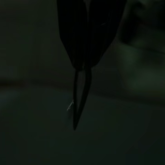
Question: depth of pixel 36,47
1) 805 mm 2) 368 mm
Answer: 1

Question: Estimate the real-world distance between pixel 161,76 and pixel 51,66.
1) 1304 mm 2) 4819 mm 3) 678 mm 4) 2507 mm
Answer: 3

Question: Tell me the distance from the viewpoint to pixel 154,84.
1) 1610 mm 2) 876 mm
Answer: 2

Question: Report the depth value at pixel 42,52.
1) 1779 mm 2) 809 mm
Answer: 2

